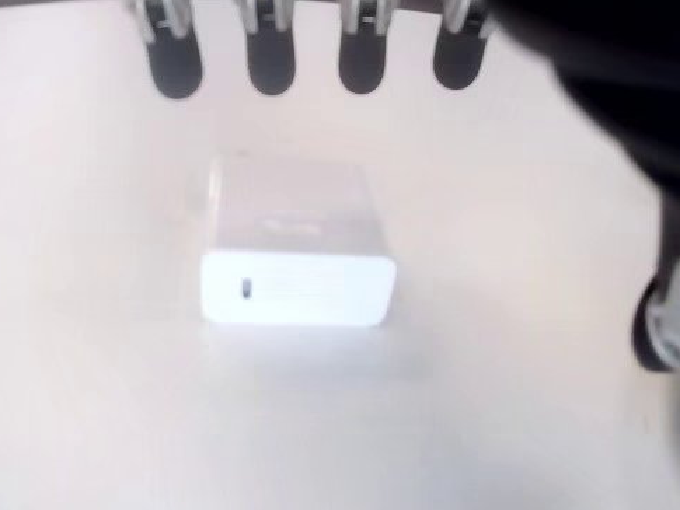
Question: how far apart pixel [382, 264] and the charger at [297, 258]
A rough figure will do.
Answer: 3 cm

